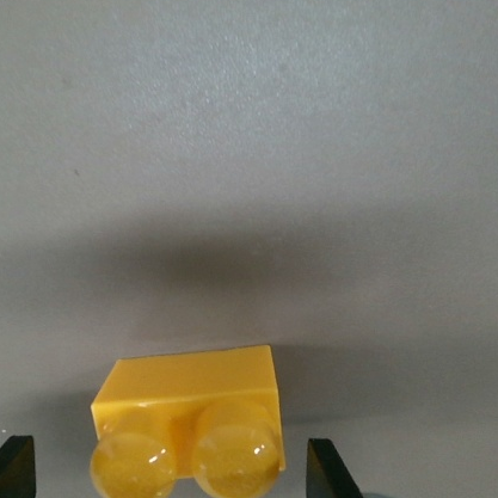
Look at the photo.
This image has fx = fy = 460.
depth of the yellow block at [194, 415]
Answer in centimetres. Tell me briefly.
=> Roughly 15.4 centimeters.
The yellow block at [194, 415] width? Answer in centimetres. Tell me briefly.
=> About 5.9 centimeters, judging by the image.
